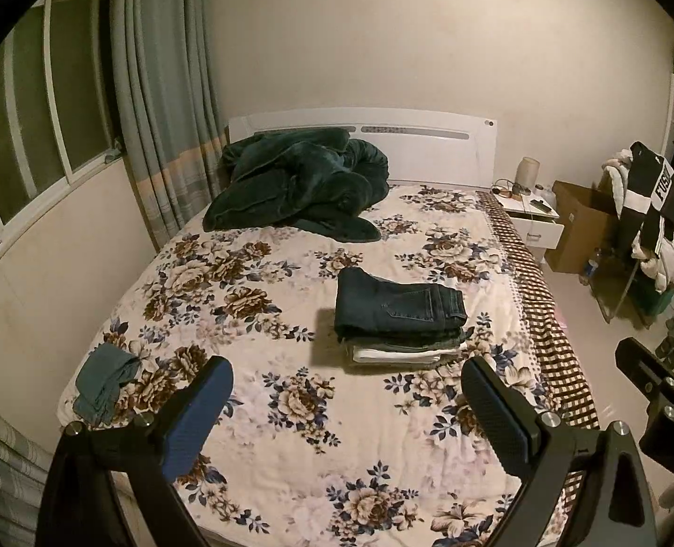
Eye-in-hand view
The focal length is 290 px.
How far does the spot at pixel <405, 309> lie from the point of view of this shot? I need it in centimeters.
70.0
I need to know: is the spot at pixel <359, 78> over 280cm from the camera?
no
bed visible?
yes
